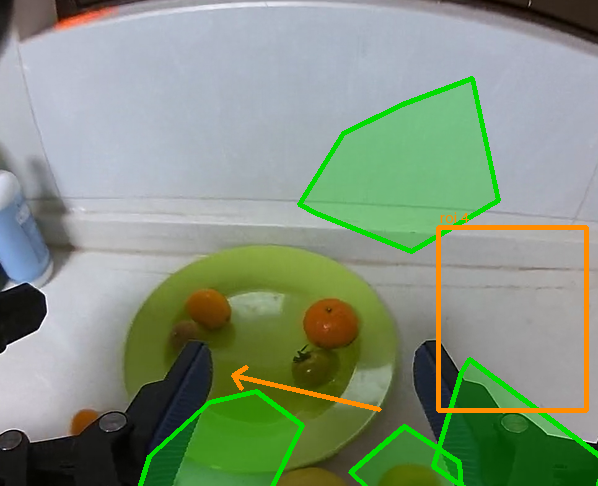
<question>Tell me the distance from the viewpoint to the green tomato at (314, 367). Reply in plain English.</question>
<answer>Maybe 26.6 centimetres.</answer>
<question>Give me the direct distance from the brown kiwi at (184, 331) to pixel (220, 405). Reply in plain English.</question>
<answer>Just about 6.5 centimetres.</answer>
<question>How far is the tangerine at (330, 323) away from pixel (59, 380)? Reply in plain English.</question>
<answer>About 24.4 centimetres, straight-line.</answer>
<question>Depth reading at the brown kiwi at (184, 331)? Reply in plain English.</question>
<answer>That's 28.9 centimetres.</answer>
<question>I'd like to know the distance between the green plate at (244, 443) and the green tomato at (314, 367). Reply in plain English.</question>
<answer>approx 7.4 centimetres</answer>
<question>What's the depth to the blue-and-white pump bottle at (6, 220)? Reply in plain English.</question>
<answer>Roughly 29.2 centimetres.</answer>
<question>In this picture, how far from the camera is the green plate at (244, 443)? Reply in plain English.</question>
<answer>Maybe 23.4 centimetres.</answer>
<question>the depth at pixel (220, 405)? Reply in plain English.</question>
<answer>Depth: 26.5 centimetres.</answer>
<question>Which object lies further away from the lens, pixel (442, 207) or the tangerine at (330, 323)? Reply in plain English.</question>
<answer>Pixel (442, 207).</answer>
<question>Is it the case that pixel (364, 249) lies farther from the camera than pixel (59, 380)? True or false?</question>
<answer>True.</answer>
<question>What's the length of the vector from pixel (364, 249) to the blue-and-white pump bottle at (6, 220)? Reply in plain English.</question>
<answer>That's roughly 36.2 centimetres.</answer>
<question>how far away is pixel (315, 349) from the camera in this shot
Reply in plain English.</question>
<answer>About 30.2 centimetres from the camera.</answer>
